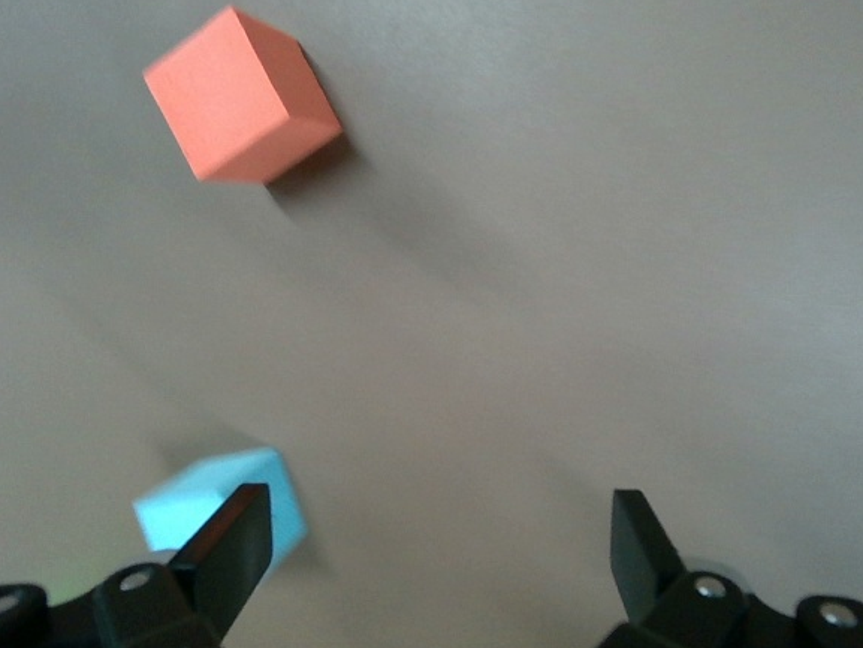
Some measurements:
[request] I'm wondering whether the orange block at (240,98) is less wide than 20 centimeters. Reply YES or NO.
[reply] YES.
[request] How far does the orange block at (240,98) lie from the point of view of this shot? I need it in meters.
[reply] ~0.280 meters.
